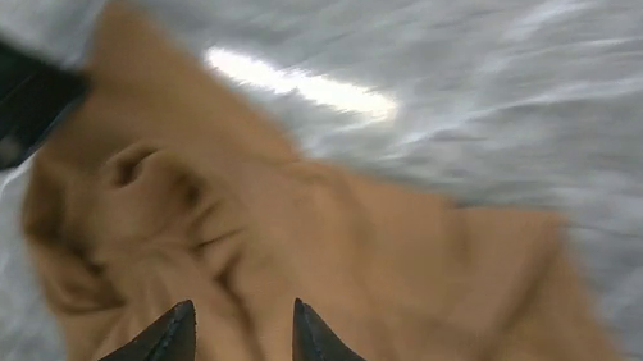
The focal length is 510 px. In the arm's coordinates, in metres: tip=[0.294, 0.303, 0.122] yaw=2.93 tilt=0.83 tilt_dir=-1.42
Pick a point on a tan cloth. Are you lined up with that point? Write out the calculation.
Tan cloth: at (168, 196)
Going straight down, the gripper lands at: (332, 265)
Error right in the image ≈ -0.072 m
Error up in the image ≈ 0.035 m
Image right, in the arm's axes = (cos(yaw), sin(yaw)) = (cos(2.93), sin(2.93)) = (-0.978, 0.210)
Image up, in the arm's axes = (-sin(yaw), cos(yaw)) = (-0.210, -0.978)
Move = error right × image right + error up × image up = -0.072 × (-0.978, 0.210) + 0.035 × (-0.210, -0.978) = (0.063, -0.049) m
Goal = tip + move = (0.294, 0.303) + (0.063, -0.049) = (0.357, 0.254) m
Length of the move = √(0.063² + (-0.049)²) = 0.080 m
Lined up (within 0.02 m)? 0.080 ≥ 0.02, so no
